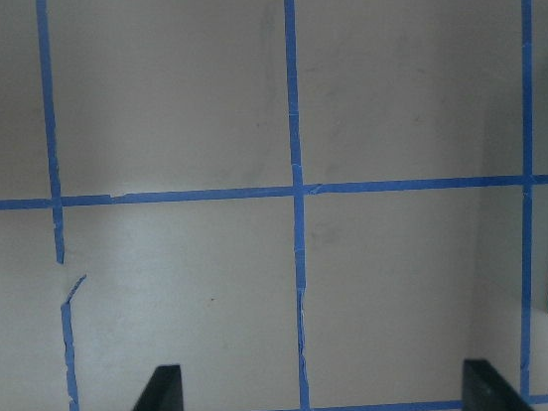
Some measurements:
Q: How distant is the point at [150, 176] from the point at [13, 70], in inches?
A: 6.7 in
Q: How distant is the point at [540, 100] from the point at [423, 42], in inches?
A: 5.3 in
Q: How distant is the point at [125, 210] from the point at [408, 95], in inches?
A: 12.2 in
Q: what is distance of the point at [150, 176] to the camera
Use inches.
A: 18.5 in
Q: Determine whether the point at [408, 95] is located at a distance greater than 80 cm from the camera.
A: no
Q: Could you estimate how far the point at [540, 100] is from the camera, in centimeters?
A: 45.7 cm
